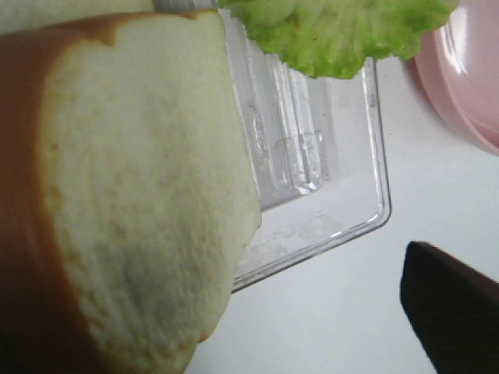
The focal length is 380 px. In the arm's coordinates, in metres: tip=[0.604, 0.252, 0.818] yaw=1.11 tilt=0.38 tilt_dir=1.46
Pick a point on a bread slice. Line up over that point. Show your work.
Bread slice: pixel (19, 15)
Going straight down, the gripper lands at: (187, 193)
Offset right in the picture: about -0.056 m
Offset up in the picture: about 0.073 m
Picture right, in the arm's axes = (cos(yaw), sin(yaw)) = (cos(1.11), sin(1.11)) = (0.445, 0.896)
Picture up, in the arm's axes = (-sin(yaw), cos(yaw)) = (-0.896, 0.445)
Move = offset right * picture right + offset up * picture up = -0.056 * (0.445, 0.896) + 0.073 * (-0.896, 0.445) = (-0.090, -0.018) m
New position = tip + move = (0.604, 0.252) + (-0.090, -0.018) = (0.514, 0.234) m
Length of the move = sqrt((-0.090)^2 + (-0.018)^2) = 0.092 m
Lined up before moving (within 0.02 m)? 0.092 >= 0.02, so no
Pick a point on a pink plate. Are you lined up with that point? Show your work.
Pink plate: pixel (458, 58)
Going straight down, the gripper lands at: (187, 193)
Offset right in the picture: about 0.174 m
Offset up in the picture: about 0.073 m
Picture right, in the arm's axes = (cos(yaw), sin(yaw)) = (cos(1.11), sin(1.11)) = (0.445, 0.896)
Picture up, in the arm's axes = (-sin(yaw), cos(yaw)) = (-0.896, 0.445)
Move = offset right * picture right + offset up * picture up = 0.174 * (0.445, 0.896) + 0.073 * (-0.896, 0.445) = (0.012, 0.188) m
New position = tip + move = (0.604, 0.252) + (0.012, 0.188) = (0.616, 0.440) m
Length of the move = sqrt(0.012^2 + 0.188^2) = 0.188 m
Lined up (within 0.02 m)? 0.188 >= 0.02, so no
